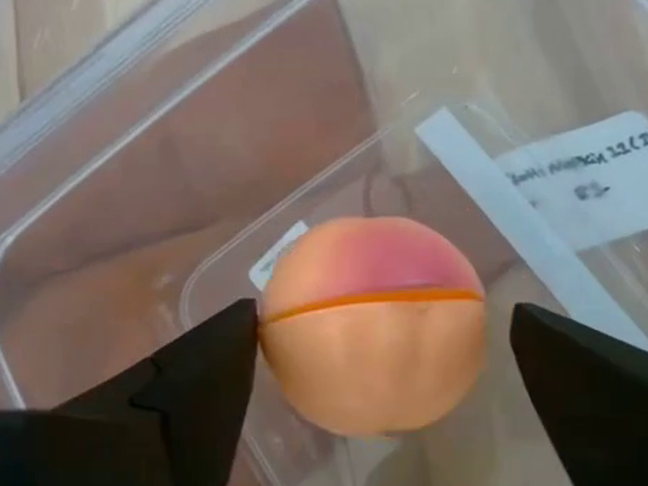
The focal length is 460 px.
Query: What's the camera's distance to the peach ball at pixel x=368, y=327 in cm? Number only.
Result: 9.8
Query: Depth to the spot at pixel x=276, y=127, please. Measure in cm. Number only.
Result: 16.0
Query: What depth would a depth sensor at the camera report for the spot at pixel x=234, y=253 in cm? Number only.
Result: 15.6
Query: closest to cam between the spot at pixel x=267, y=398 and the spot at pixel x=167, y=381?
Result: spot at pixel x=167, y=381
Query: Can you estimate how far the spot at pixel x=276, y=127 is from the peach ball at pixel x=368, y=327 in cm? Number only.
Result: 9.0
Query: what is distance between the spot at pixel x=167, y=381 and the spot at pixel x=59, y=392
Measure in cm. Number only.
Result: 11.0
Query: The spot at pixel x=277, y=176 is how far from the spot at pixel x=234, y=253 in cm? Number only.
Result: 3.0
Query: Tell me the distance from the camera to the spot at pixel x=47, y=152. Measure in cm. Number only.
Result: 18.0
